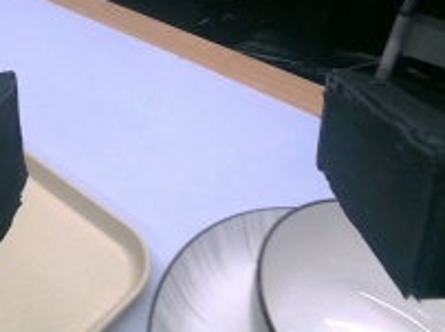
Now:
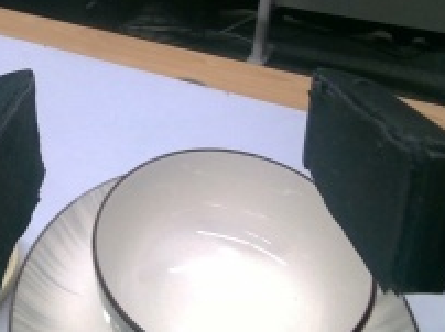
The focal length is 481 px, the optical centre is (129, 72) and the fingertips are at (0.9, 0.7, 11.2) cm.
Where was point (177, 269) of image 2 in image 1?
[334, 322]
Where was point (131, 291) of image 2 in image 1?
[285, 328]
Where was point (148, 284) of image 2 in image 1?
[302, 327]
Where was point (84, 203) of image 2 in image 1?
[224, 228]
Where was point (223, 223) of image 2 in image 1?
[376, 287]
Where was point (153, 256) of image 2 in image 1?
[308, 302]
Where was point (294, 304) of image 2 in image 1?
out of view
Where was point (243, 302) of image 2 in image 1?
out of view
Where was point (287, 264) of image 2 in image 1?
out of view
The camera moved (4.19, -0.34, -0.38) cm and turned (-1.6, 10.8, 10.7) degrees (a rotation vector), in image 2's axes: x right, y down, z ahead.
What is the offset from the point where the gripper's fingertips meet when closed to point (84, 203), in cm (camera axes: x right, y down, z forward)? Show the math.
In image 1: (224, 228)
Lens distortion: small
With the camera's turn undone = (224, 228) rotated by (1.6, -10.8, -10.7) degrees = (157, 198)
Parallax in x = 157 - 84 = 73 px
Pixels from centre = 157 - 129 = 28 px
Depth = (focal length × move right - pixels from centre × move ahead) / parallax = (481 × 4.19 - 28 × (-0.38)) / 73 = (2015.39 - (-10.64)) / 73 = 2026.03 / 73 = 27.8 cm
Right of the camera = (x - centre x) × depth / focal length = (84 - 129) × 27.8 / 481 = -2.6 cm
Down from the camera = (y - centre y) × depth / focal length = (203 - 72) × 27.8 / 481 = 7.6 cm
Offset = (right, down, depth) - fingertips = (-2.6, 7.6, 27.8) - (0.9, 0.7, 11.2) = (-3.5, 6.9, 16.6) cm
Is that point where the fingertips would close? no
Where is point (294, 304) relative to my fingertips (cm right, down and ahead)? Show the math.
In image 1: out of view, so can't triangulate
Depth ≈ 23.0 cm
Right of the camera ≈ 8.0 cm
Down from the camera ≈ 11.2 cm
Offset = (right, down, depth) - fingertips = (8.0, 11.2, 23.0) - (0.9, 0.7, 11.2) = (7.1, 10.5, 11.8) cm
Is that point where the fingertips would close? no
